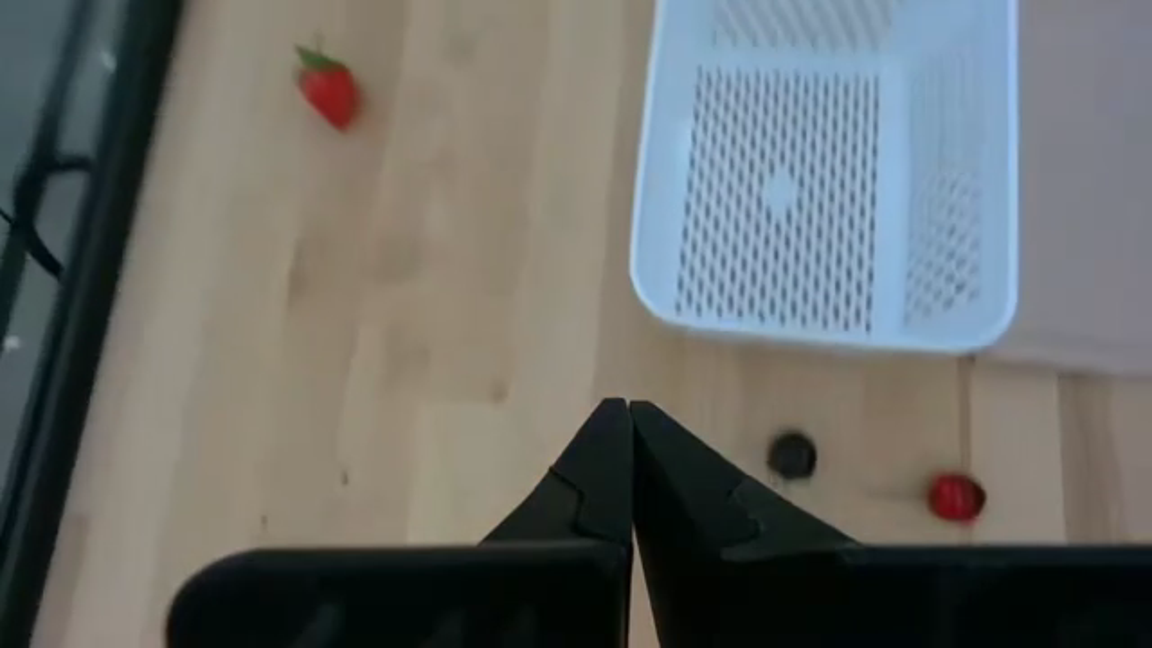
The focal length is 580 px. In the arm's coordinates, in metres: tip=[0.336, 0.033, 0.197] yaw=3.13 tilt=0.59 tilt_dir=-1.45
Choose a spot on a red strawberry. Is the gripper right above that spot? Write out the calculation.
Red strawberry: at (326, 81)
Where the gripper would land: (636, 455)
Error right in the image ≈ -0.169 m
Error up in the image ≈ 0.206 m
Image right, in the arm's axes = (cos(yaw), sin(yaw)) = (cos(3.13), sin(3.13)) = (-1.000, 0.012)
Image up, in the arm's axes = (-sin(yaw), cos(yaw)) = (-0.012, -1.000)
Move = error right × image right + error up × image up = -0.169 × (-1.000, 0.012) + 0.206 × (-0.012, -1.000) = (0.167, -0.208) m
New position = tip + move = (0.336, 0.033) + (0.167, -0.208) = (0.503, -0.175) m
Length of the move = √(0.167² + (-0.208)²) = 0.267 m
Lined up (within 0.02 m)? 0.267 ≥ 0.02, so no
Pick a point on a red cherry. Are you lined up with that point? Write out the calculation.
Red cherry: at (958, 497)
Where the gripper would land: (636, 455)
Error right in the image ≈ 0.148 m
Error up in the image ≈ -0.020 m
Image right, in the arm's axes = (cos(yaw), sin(yaw)) = (cos(3.13), sin(3.13)) = (-1.000, 0.012)
Image up, in the arm's axes = (-sin(yaw), cos(yaw)) = (-0.012, -1.000)
Move = error right × image right + error up × image up = 0.148 × (-1.000, 0.012) + (-0.020) × (-0.012, -1.000) = (-0.148, 0.022) m
New position = tip + move = (0.336, 0.033) + (-0.148, 0.022) = (0.188, 0.055) m
Length of the move = √((-0.148)² + 0.022²) = 0.150 m
Lined up (within 0.02 m)? 0.150 ≥ 0.02, so no
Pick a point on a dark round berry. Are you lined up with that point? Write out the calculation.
Dark round berry: at (794, 449)
Where the gripper would land: (636, 455)
Error right in the image ≈ 0.076 m
Error up in the image ≈ 0.003 m
Image right, in the arm's axes = (cos(yaw), sin(yaw)) = (cos(3.13), sin(3.13)) = (-1.000, 0.012)
Image up, in the arm's axes = (-sin(yaw), cos(yaw)) = (-0.012, -1.000)
Move = error right × image right + error up × image up = 0.076 × (-1.000, 0.012) + 0.003 × (-0.012, -1.000) = (-0.076, -0.002) m
New position = tip + move = (0.336, 0.033) + (-0.076, -0.002) = (0.260, 0.031) m
Length of the move = √((-0.076)² + (-0.002)²) = 0.076 m
Lined up (within 0.02 m)? 0.076 ≥ 0.02, so no
